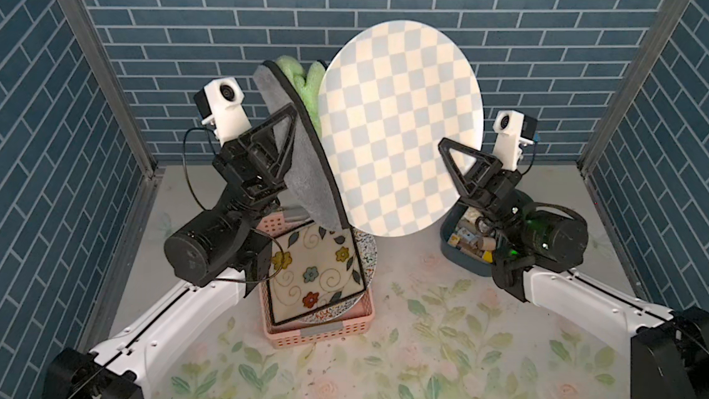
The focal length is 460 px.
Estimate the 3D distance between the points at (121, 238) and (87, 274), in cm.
15.7
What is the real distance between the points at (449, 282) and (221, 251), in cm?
63.0
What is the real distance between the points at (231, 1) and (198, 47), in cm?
13.0
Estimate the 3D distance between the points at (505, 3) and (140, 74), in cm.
81.0
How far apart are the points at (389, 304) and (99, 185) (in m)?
0.700
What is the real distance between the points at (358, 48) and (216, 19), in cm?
58.8
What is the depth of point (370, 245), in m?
0.951
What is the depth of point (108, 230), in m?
1.086
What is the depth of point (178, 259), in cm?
49.6
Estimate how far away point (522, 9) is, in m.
0.948
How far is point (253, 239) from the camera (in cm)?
58.7
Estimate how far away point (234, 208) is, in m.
0.524
